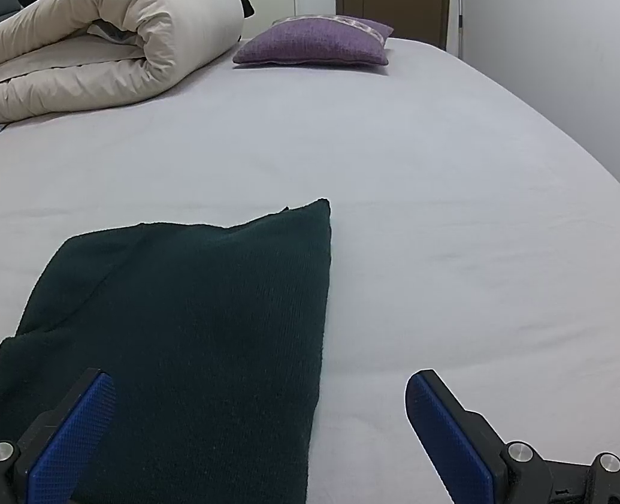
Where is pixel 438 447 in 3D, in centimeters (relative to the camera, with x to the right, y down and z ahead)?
(3.9, 5.5, 9.2)

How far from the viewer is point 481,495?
0.216 ft

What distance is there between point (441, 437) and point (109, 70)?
86.5cm

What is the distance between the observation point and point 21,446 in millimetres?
59

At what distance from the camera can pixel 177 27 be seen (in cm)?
60.8

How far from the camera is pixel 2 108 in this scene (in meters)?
0.67

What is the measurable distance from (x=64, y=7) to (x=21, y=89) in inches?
9.50

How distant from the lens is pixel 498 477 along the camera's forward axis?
0.07 meters

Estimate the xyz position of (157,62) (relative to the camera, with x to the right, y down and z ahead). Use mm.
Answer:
(-297, -394, 644)

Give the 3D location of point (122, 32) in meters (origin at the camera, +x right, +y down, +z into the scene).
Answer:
(-0.407, -0.514, 0.663)

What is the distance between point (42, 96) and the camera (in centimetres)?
65.9

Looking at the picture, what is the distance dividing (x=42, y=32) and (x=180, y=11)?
373 mm

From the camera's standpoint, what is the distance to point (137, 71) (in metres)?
0.66

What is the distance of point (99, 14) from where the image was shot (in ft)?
1.96

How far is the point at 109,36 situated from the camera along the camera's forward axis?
0.66m
